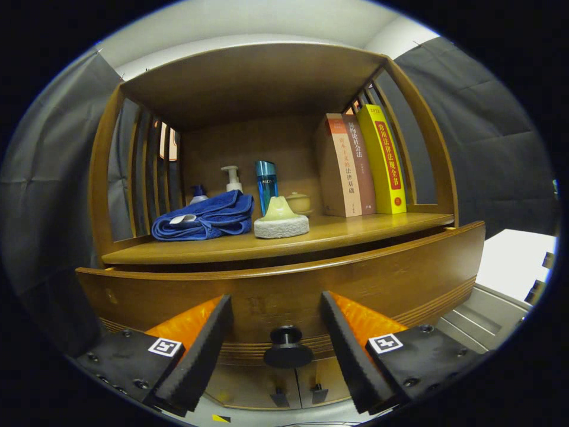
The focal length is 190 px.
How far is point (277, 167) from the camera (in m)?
0.600
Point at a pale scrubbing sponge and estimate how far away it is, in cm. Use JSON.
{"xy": [280, 221], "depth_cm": 26.7}
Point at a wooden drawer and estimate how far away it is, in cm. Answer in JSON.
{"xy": [363, 285], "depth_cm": 15.8}
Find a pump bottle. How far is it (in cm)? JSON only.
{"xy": [232, 178], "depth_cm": 57.3}
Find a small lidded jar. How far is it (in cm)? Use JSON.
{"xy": [297, 203], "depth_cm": 51.5}
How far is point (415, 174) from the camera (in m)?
0.904
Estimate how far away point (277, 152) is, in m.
0.596
